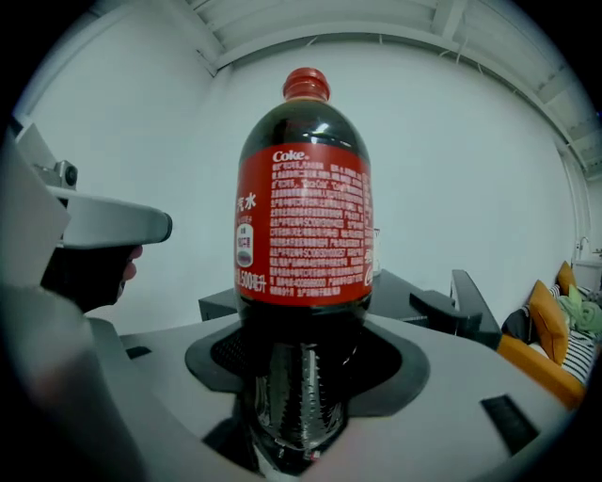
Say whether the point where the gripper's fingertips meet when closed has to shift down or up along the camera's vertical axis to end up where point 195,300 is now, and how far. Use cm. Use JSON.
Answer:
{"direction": "down", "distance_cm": 28.7}

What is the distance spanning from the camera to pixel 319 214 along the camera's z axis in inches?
2.57

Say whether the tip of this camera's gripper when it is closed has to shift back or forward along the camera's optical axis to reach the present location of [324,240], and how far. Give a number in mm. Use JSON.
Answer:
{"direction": "back", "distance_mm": 41}

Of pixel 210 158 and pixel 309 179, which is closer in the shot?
pixel 309 179

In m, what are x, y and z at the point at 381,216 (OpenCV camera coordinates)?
(0.304, -0.093, 0.504)

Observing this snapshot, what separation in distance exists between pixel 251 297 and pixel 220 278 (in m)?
0.715

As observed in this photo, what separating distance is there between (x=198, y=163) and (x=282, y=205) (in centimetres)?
98.4

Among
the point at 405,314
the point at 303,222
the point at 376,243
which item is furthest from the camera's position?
the point at 376,243

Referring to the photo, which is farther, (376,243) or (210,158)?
(210,158)

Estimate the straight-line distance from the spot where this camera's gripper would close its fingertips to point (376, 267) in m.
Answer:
0.311

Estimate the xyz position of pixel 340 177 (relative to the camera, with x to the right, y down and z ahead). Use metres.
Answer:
(0.019, -0.033, 0.068)

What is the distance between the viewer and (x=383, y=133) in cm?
49.7

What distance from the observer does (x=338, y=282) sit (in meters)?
0.067

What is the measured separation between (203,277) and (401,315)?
2.761 feet

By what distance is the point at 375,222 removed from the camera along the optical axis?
508mm

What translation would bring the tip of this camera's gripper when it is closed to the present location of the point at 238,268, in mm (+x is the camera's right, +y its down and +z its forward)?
(-30, -37, -29)

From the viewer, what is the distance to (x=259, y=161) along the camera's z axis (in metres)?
0.070

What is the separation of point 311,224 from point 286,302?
0.126 ft

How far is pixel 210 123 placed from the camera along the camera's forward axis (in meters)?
0.680

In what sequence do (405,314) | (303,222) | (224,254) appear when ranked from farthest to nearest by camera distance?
1. (224,254)
2. (405,314)
3. (303,222)

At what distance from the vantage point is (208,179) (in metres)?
0.665

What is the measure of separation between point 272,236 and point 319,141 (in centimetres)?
5.5

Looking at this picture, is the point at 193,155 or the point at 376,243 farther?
the point at 193,155

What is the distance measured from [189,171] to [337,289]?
1.037 metres

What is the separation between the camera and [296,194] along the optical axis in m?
0.065

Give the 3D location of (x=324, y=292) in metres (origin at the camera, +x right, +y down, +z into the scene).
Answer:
(0.010, 0.024, 0.064)

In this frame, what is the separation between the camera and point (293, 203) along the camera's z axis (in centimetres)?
6.5
